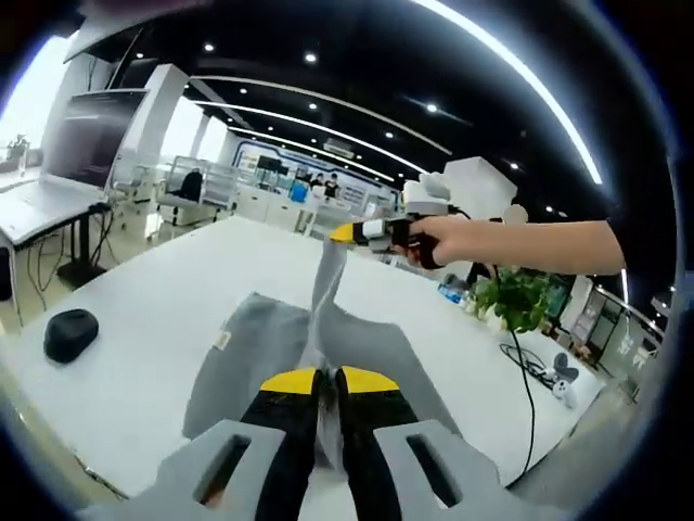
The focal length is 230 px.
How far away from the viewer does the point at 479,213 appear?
316.0cm

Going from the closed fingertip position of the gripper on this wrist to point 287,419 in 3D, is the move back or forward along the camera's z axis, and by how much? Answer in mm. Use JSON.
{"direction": "back", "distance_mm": 59}

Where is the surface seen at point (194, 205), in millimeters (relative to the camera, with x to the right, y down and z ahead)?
(-1566, -632, 2107)

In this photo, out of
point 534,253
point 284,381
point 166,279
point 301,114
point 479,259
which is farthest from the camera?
point 301,114

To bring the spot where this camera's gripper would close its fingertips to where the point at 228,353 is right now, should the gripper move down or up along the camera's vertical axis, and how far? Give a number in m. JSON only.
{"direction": "down", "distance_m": 0.071}

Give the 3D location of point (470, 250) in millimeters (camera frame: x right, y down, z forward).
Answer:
(163, -16, 248)

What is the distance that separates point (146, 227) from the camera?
2.12 meters

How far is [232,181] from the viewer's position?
8.411 ft

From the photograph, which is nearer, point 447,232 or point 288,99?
point 447,232

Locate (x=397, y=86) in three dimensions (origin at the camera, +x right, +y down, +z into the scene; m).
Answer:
(0.876, -2.594, 2.541)

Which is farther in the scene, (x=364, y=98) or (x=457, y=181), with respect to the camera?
(x=457, y=181)

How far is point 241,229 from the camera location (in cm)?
89.2

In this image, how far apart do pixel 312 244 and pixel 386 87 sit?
10.252ft

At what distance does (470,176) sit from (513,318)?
11.239 feet

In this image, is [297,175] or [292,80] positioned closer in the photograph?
[292,80]

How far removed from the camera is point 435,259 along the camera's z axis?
11.55 inches

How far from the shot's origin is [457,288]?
1.05 meters

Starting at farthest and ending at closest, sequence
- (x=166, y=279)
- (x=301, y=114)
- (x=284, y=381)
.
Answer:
(x=301, y=114), (x=166, y=279), (x=284, y=381)

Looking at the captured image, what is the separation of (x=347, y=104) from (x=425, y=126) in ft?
4.69

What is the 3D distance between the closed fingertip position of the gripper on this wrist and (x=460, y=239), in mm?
218

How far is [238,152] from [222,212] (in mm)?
3765

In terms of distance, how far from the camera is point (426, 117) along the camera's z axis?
304.1 cm

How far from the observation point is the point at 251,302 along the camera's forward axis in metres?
0.42

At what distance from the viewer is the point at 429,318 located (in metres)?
0.70

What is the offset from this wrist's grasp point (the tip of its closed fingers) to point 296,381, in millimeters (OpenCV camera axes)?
(-16, 2, -32)

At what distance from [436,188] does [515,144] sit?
3.77 metres

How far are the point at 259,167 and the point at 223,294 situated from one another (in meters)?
5.95
